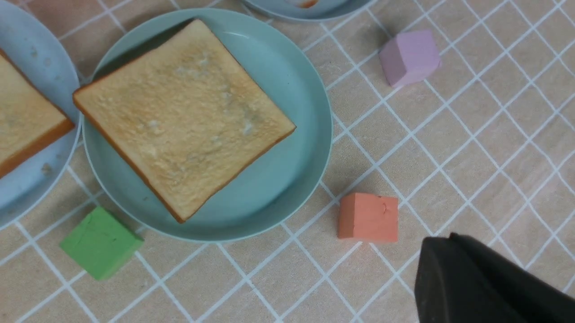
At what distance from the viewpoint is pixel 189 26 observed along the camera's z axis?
31.9 cm

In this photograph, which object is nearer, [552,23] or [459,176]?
[459,176]

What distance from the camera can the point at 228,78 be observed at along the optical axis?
0.32 meters

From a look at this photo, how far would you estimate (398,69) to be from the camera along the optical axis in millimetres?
354

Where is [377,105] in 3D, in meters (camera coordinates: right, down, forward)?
(0.079, -0.056, 0.366)

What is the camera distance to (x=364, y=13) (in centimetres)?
38.6

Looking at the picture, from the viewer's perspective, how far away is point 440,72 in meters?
0.39

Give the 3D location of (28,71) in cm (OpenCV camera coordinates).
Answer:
(-19.6, -7.1, 30.5)

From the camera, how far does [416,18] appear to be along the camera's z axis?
0.40 m

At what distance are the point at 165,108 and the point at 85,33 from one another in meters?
0.10

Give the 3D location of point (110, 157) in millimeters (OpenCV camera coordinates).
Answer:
(-131, -7, 297)

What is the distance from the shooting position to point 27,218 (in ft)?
0.94

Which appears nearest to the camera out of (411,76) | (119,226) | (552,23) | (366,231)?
(119,226)

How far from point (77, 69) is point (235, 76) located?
0.12m

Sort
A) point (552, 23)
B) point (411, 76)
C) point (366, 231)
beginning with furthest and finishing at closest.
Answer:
point (552, 23), point (411, 76), point (366, 231)

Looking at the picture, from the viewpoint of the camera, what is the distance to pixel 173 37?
0.31m

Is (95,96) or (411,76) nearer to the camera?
(95,96)

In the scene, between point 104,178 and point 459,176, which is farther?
point 459,176

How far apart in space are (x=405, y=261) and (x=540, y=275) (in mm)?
129

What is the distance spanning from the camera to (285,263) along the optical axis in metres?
0.32

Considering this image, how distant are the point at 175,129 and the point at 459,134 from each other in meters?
0.25

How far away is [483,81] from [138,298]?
1.185 ft

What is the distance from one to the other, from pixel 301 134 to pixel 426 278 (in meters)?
0.24
